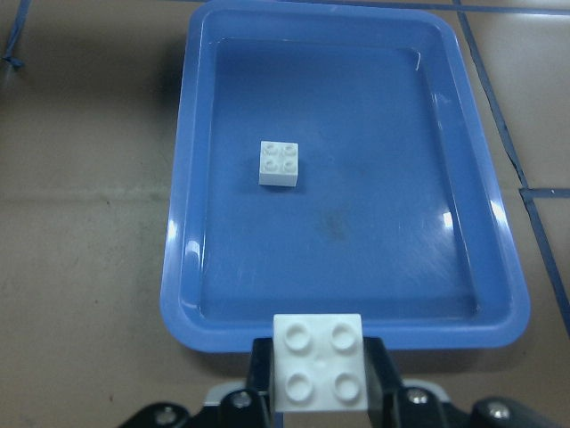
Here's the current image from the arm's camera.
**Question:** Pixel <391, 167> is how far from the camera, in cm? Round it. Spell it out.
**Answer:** thirty-eight centimetres

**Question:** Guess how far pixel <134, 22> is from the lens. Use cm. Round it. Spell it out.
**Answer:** forty-three centimetres

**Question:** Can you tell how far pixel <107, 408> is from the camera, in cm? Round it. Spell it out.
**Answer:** twenty-seven centimetres

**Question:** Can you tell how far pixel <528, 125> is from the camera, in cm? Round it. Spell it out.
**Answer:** forty-one centimetres

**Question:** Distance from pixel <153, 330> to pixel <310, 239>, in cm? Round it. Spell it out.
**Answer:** fourteen centimetres

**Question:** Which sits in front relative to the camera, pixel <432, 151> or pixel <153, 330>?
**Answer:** pixel <153, 330>

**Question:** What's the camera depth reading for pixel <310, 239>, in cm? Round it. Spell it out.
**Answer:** thirty-four centimetres

